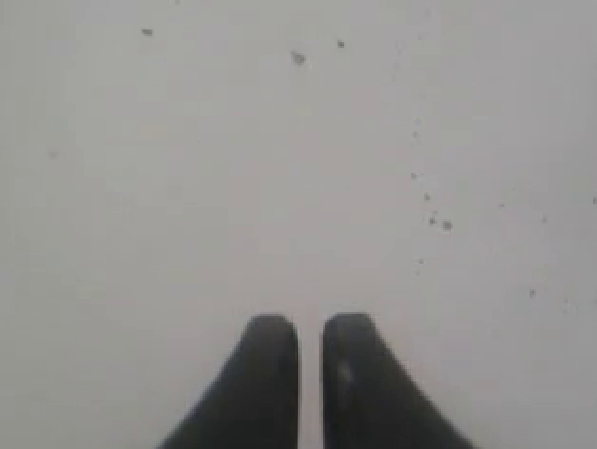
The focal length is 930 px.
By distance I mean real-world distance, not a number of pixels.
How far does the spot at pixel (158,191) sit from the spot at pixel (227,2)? 12.4cm
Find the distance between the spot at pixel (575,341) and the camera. 60.1cm
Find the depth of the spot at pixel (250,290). 60.0cm
